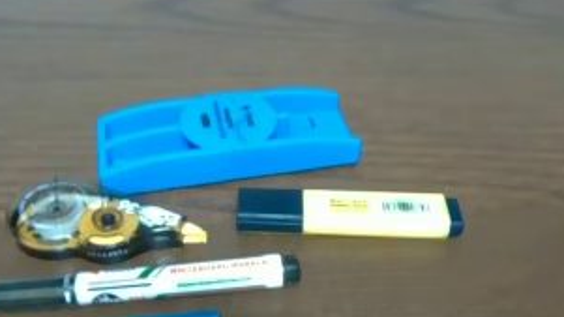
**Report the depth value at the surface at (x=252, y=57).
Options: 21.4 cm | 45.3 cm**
45.3 cm

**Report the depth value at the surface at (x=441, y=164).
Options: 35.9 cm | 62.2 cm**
35.9 cm

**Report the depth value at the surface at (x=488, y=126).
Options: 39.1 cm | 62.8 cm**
39.1 cm

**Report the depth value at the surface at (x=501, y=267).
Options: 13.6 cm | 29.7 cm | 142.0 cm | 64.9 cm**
29.7 cm

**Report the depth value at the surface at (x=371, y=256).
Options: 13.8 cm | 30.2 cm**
30.2 cm

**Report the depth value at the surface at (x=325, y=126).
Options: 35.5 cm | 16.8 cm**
35.5 cm

